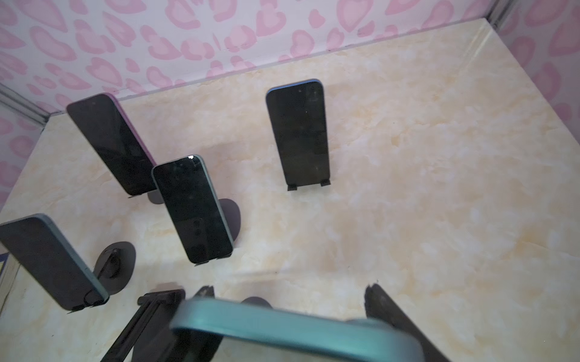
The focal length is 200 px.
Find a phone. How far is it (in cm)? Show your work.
Pixel: (182, 180)
Edges: (174, 160), (212, 259)
Size in the image = sqrt((212 - 174)^2 + (259 - 160)^2) = 106 px
Real size: about 14.4 cm
Distance = focal length * real size / size in the image = 200 * 14.4 / 106 = 27.2 cm
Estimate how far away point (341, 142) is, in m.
0.368
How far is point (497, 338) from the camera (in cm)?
23.1
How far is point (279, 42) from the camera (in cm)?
47.1
